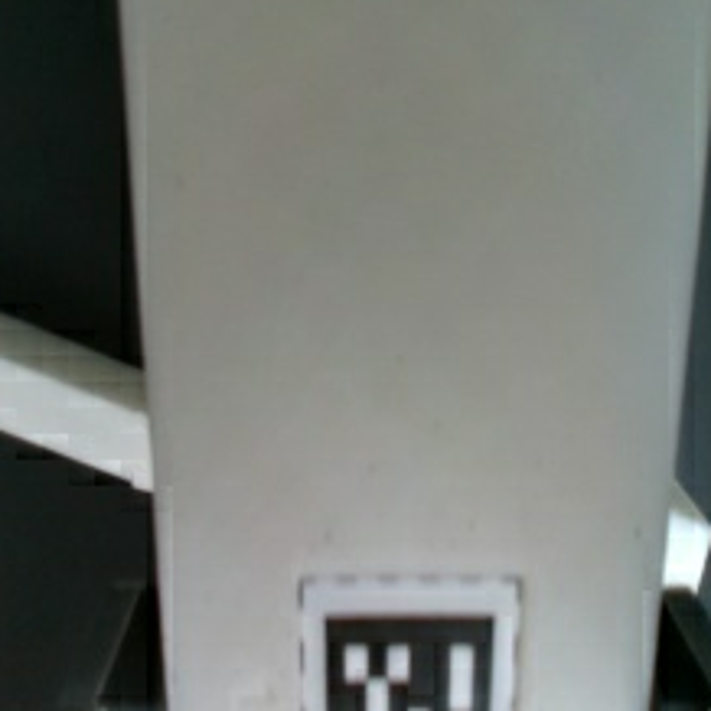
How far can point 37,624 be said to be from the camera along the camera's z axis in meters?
0.283

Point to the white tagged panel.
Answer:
(383, 317)

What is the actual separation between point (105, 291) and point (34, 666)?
131 millimetres

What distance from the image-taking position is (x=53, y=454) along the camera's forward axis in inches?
10.53

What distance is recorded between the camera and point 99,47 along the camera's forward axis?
0.781ft

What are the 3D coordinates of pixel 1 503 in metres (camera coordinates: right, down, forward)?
(-0.184, 0.044, 0.271)

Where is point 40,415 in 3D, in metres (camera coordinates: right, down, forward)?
(-0.141, 0.015, 0.233)

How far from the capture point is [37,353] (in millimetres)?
237

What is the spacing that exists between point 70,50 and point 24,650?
184mm

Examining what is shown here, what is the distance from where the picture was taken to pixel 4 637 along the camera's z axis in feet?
0.930

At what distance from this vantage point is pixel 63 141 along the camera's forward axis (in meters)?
0.244

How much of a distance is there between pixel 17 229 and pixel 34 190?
1.4 centimetres

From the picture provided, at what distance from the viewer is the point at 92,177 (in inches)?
9.72

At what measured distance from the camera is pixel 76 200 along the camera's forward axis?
0.815 ft

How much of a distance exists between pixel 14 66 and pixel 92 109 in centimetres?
3.6
